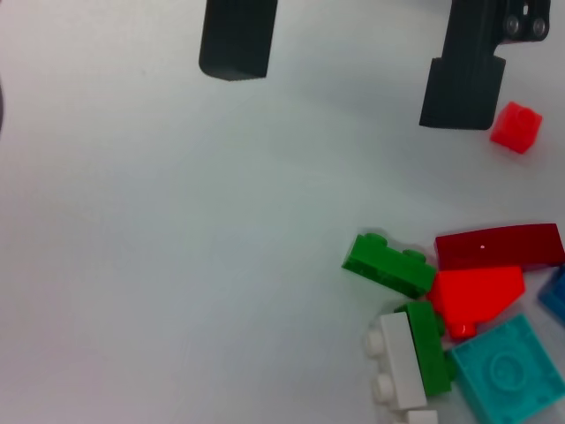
Query: What's the straight distance from point (275, 411) over to the small red cube at pixel (515, 127), in m? Just the number.
Result: 0.147
Query: how far point (552, 261) from point (41, 280)
In m, please. Just the number.
Result: 0.187
Query: how far away is the small red cube at pixel (515, 127) from the camera in this shot
In m, please. Just the number.
Result: 0.222
Query: Compute the depth of point (306, 166) in camera coordinates. In m, please. Just the number.
Result: 0.220
